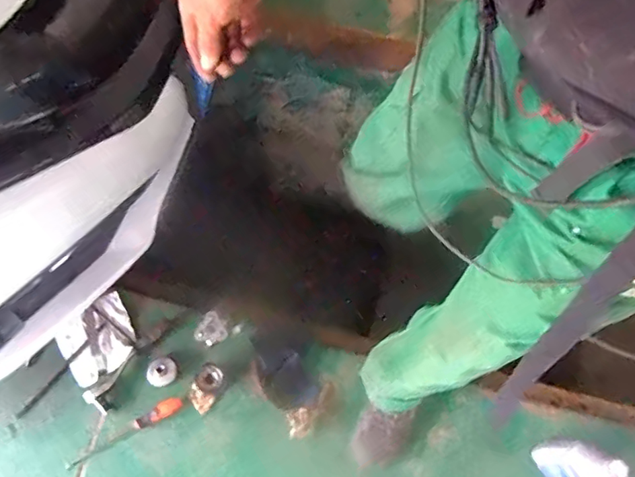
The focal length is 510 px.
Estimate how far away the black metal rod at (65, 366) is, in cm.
117.7
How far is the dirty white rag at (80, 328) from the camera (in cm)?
121.7
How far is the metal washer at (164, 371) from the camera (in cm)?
115.5
